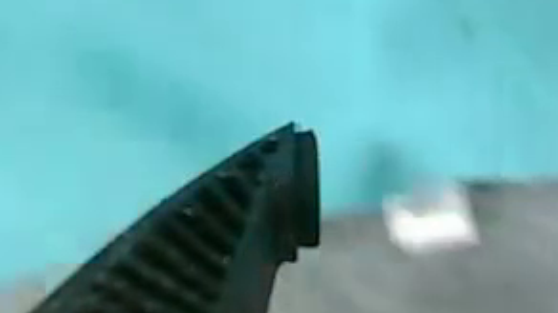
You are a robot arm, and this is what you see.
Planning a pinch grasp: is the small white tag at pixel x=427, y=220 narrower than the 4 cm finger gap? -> Yes.
